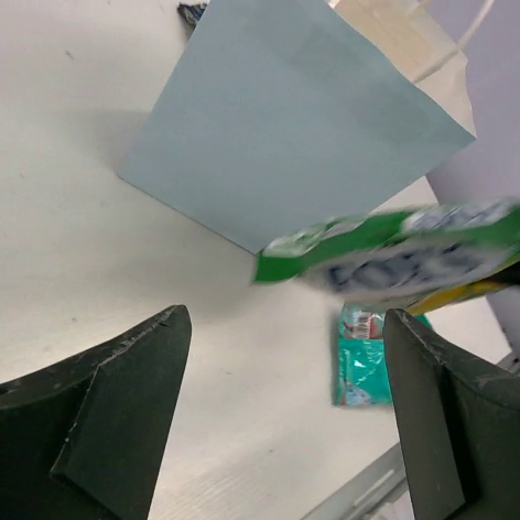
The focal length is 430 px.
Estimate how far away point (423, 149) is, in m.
0.347
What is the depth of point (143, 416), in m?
0.110
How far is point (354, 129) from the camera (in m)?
0.342
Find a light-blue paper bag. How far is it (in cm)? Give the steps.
Pixel: (284, 126)
Opposite edges: (188, 47), (418, 177)
Apparent size = sqrt((418 - 188)**2 + (177 - 47)**2) = 264 px
True size ~ 20.9 cm
Depth = focal length * true size / apparent size = 430 * 20.9 / 264 = 34.0 cm
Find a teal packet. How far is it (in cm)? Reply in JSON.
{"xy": [360, 380], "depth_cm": 50.0}
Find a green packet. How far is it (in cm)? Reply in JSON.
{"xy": [392, 259], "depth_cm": 19.7}
